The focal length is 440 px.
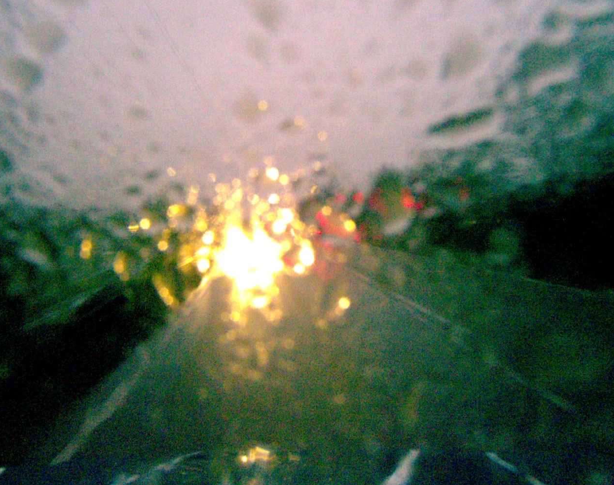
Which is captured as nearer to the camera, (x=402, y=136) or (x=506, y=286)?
(x=506, y=286)

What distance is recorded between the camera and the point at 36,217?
388 inches

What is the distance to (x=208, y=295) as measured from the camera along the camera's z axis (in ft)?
35.9

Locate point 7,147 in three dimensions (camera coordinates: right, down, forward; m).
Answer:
(-7.01, -2.20, 9.63)

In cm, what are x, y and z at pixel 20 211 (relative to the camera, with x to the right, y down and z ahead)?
(-598, -64, 865)

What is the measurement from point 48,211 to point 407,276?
9503mm

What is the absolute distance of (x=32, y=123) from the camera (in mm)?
9978

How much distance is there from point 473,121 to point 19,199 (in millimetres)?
30497

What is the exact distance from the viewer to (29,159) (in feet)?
32.9

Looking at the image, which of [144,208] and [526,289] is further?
[144,208]

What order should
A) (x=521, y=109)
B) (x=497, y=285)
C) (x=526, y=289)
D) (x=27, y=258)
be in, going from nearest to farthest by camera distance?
1. (x=27, y=258)
2. (x=526, y=289)
3. (x=497, y=285)
4. (x=521, y=109)

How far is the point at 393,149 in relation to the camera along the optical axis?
75.2 feet

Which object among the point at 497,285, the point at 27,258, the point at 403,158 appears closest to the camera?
the point at 27,258

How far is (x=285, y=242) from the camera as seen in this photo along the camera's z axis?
35.8m

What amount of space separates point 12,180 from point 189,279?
581 centimetres

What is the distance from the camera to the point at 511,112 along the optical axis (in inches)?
1251

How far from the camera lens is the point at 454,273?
44.6 ft

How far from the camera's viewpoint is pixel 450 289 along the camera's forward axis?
35.0 ft

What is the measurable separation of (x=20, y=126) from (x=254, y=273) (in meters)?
9.33

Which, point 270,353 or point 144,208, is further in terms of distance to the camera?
point 144,208

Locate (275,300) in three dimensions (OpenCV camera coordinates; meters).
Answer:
(-0.70, 1.23, 9.46)

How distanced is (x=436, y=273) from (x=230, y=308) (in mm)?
7077

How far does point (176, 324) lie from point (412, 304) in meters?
4.46
